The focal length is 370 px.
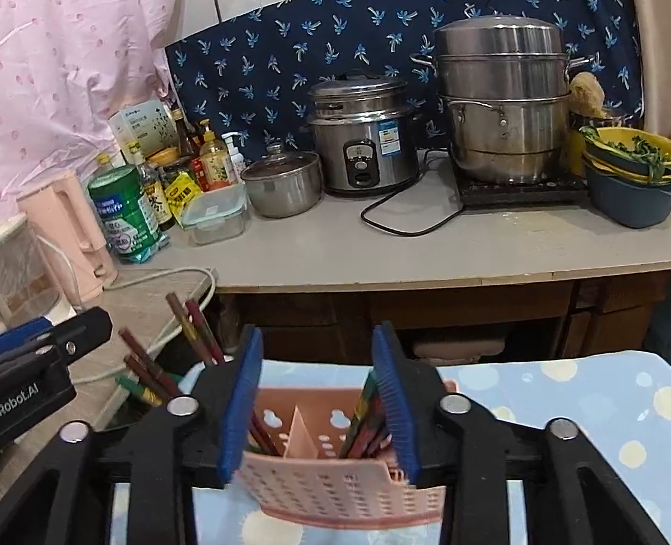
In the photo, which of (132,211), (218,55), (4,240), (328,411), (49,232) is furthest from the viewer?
(218,55)

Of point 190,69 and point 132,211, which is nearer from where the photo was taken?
point 132,211

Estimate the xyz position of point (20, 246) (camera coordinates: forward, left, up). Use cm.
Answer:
(43.5, 50.5, 3.0)

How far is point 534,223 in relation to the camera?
615 mm

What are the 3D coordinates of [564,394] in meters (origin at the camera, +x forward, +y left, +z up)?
(0.352, -0.263, -0.144)

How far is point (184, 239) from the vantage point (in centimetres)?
83.0

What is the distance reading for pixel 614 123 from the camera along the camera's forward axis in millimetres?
620

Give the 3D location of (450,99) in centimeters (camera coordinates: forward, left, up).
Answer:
(63.6, -22.7, 32.8)

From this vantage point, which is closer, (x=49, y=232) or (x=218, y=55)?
(x=49, y=232)

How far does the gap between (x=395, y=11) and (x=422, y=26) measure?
0.083 m

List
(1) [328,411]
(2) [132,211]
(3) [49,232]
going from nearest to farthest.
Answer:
1. (1) [328,411]
2. (3) [49,232]
3. (2) [132,211]

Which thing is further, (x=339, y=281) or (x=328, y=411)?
(x=339, y=281)

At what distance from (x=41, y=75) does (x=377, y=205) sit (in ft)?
2.765

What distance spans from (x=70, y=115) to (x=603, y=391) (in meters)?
1.135

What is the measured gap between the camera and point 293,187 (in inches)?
31.25

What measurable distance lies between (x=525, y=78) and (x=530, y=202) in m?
0.253

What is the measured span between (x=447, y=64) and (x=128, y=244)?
769 mm

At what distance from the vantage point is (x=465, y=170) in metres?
0.725

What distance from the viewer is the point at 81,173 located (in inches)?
29.15

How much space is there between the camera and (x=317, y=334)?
2.673 feet

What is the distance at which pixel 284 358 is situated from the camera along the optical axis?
2.892 ft

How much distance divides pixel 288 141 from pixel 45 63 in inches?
30.48

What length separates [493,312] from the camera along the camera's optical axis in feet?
2.221
